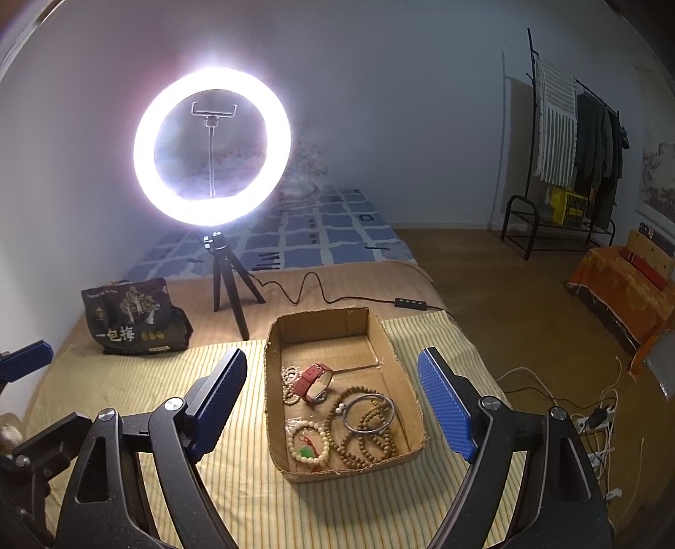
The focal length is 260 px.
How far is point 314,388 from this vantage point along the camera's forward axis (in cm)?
35.7

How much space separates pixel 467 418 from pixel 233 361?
0.093 metres

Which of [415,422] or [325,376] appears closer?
[415,422]

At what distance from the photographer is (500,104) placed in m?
1.290

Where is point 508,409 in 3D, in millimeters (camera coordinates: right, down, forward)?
(60, 44, 66)

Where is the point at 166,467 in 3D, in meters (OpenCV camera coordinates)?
(-0.042, 0.047, 0.042)

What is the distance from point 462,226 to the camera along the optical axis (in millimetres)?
1818

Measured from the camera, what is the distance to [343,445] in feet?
0.900

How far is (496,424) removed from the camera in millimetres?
61

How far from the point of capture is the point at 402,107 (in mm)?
1349

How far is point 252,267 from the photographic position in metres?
0.716

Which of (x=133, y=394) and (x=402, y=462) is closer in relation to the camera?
(x=402, y=462)

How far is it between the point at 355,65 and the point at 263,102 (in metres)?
1.392

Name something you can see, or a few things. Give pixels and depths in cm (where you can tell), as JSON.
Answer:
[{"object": "silver bangle", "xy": [370, 414]}, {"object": "pale bead bracelet", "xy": [308, 441]}, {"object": "lit ring light", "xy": [212, 146]}, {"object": "cardboard tray", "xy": [400, 374], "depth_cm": 31.8}, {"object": "red watch", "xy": [314, 378], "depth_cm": 31.4}, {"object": "striped yellow cloth", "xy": [127, 380], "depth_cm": 34.1}]

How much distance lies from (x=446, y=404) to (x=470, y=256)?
1.566 meters

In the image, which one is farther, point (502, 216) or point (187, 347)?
point (502, 216)

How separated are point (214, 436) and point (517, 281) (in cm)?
153.0

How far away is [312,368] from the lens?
32.5cm
